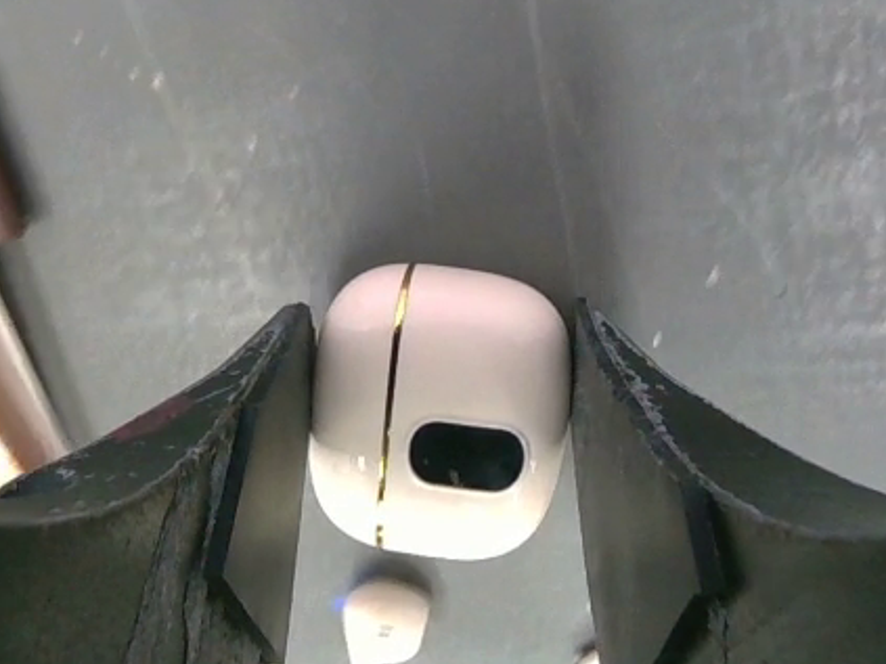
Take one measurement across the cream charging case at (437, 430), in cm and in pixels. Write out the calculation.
Physical size ≈ 4.9 cm
Edges: (422, 554), (457, 271)
Apparent size = √((457 - 422)² + (554 - 271)²) = 285 px
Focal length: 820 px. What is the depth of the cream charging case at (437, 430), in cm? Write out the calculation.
Distance = focal length · physical size / apparent size = 820 · 4.9 / 285 = 14.1 cm
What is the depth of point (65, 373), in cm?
17.3
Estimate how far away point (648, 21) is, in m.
0.14
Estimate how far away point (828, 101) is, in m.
0.14
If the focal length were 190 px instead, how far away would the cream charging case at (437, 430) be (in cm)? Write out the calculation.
Distance = focal length · physical size / apparent size = 190 · 4.9 / 285 = 3.3 cm
